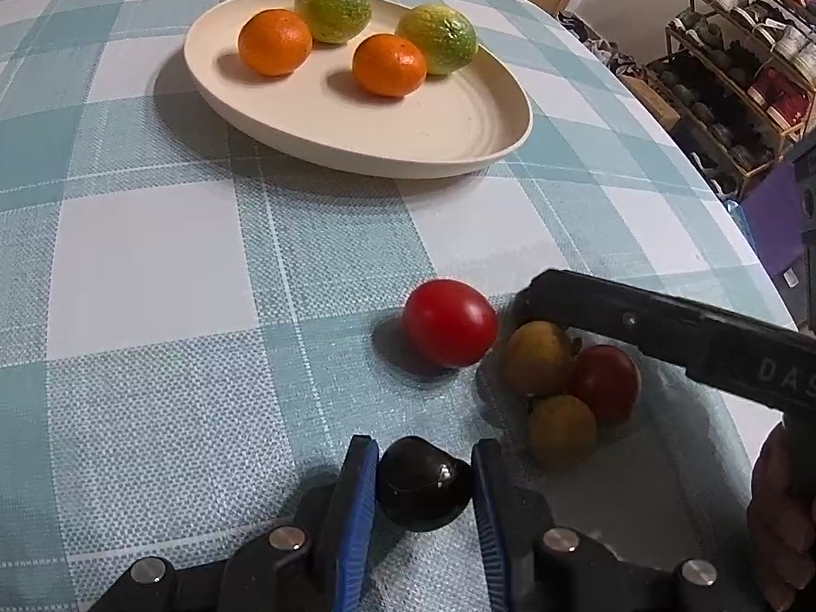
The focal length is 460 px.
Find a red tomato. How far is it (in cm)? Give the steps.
Pixel: (451, 333)
Opposite edges: (411, 292), (484, 354)
Size in the image = √((484 - 411)² + (354 - 292)²) = 96 px
Actual size ≈ 3.5 cm
Distance = focal length × actual size / size in the image = 460 × 3.5 / 96 = 16.8 cm
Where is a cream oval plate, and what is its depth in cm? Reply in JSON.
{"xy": [437, 162], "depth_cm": 20.0}
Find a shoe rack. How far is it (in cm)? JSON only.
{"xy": [765, 76], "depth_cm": 120.7}
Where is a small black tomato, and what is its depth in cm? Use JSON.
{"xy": [421, 490], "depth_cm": 11.9}
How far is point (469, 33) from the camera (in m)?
0.267
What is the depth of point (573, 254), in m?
0.253
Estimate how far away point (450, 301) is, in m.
0.165
